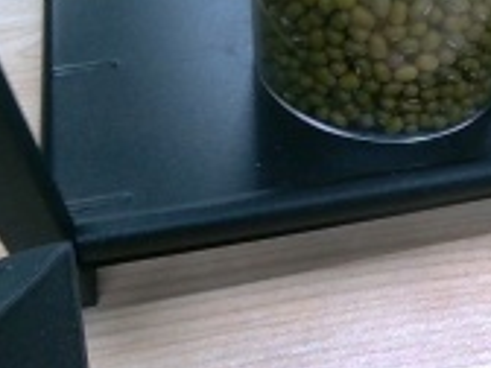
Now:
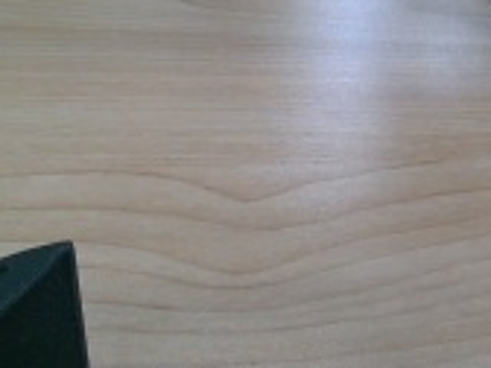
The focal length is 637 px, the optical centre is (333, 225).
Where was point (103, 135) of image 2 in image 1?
out of view
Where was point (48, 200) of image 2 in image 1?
out of view
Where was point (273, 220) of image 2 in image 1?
out of view
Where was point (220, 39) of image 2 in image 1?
out of view
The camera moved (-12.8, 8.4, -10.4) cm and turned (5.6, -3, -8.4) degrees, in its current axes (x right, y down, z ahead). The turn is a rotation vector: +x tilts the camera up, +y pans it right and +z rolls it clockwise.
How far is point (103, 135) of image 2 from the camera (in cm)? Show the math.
Match in image 1: out of view, so can't triangulate
Depth by eye ≈ 18.3 cm
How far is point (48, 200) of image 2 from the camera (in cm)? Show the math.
Match in image 1: out of view, so can't triangulate
Depth by eye ≈ 16.3 cm
